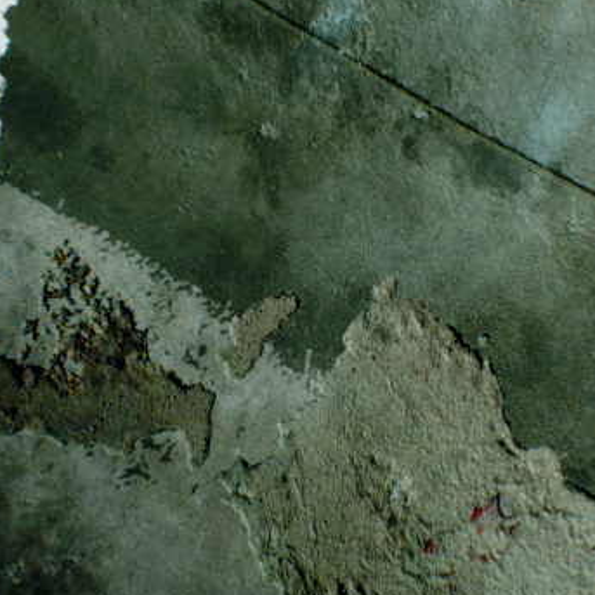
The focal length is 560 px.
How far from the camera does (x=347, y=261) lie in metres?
1.80

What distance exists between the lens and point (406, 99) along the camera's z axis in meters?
1.64

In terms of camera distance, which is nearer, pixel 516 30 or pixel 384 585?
pixel 516 30

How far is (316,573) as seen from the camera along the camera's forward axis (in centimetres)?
189

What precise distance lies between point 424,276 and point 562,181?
495 millimetres

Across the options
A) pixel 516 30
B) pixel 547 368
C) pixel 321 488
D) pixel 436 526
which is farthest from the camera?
pixel 321 488

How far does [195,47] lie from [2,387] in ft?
4.39

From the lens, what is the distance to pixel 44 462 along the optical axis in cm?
209

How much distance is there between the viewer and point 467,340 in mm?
1694

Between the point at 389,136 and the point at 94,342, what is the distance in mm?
1226

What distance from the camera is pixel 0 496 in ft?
6.99

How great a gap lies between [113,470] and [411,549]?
1060 mm

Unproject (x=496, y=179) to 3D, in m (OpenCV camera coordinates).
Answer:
(0.60, -0.36, 1.60)

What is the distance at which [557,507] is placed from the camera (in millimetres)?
1597

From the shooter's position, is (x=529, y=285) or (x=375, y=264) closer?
(x=529, y=285)

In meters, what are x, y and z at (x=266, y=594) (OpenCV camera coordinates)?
(-0.09, 1.00, 1.95)

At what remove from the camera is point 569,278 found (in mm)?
1562

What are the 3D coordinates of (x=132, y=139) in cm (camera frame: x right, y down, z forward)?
(-53, -52, 185)

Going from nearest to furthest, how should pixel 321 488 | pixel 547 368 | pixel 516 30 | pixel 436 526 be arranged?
pixel 516 30 → pixel 547 368 → pixel 436 526 → pixel 321 488

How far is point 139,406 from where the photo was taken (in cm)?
201

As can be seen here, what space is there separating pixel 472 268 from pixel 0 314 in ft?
5.21

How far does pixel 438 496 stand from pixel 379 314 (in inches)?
23.6

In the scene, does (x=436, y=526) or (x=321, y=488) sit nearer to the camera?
(x=436, y=526)
